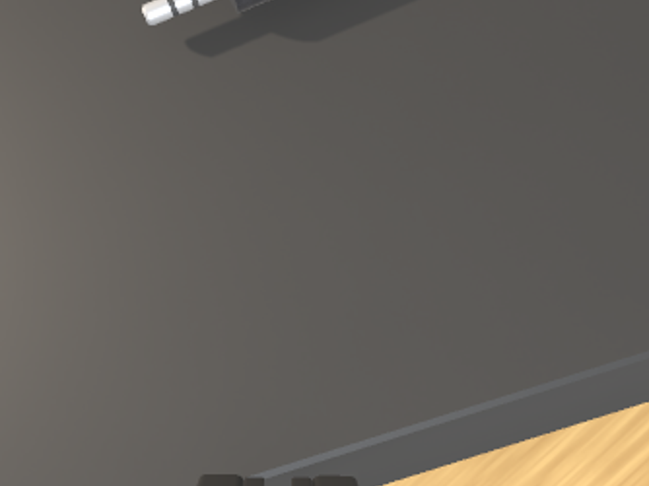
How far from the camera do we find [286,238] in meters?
0.120

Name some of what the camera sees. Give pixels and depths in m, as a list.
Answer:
- box (342, 142): 0.125 m

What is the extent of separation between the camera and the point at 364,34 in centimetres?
13.2

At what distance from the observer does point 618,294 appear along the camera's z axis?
113mm

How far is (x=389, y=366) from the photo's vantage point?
11.2cm

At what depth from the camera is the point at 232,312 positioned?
11.6cm

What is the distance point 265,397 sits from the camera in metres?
0.112

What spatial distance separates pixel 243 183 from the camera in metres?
0.124
